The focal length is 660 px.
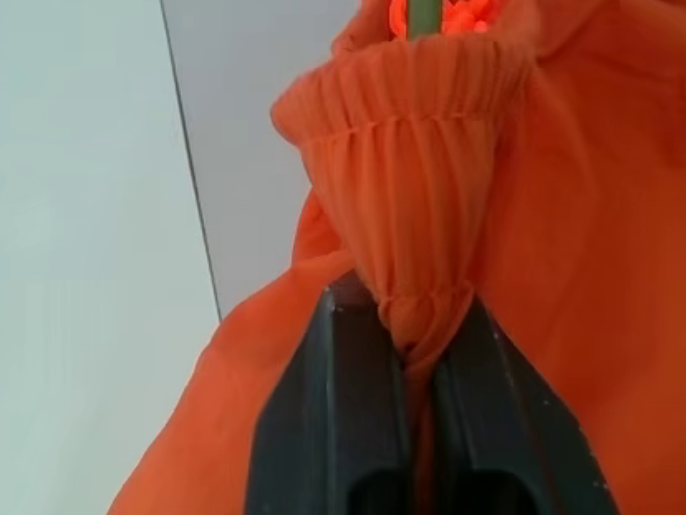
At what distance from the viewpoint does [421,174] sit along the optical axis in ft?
0.222

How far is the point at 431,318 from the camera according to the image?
7.0 cm

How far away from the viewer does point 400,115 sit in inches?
2.67

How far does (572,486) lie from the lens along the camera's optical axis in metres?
0.062

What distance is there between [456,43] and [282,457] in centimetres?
4.5

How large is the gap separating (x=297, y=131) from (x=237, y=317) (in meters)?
0.051

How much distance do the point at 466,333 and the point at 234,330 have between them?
5.4cm

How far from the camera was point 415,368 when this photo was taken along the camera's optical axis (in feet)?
0.230

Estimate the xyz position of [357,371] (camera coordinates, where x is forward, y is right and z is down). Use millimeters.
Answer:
(65, 1, 11)

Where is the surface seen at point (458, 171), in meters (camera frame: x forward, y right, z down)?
(0.068, 0.012, -0.009)

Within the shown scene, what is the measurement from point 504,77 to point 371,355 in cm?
3.3

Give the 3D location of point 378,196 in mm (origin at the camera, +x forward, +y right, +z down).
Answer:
(68, 4, -6)

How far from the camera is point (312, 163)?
7.4 cm

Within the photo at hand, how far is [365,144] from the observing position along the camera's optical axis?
2.70 inches

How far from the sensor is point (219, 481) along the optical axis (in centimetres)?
9.3

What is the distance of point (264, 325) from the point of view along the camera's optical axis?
11.0 cm

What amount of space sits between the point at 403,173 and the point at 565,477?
3.4 cm
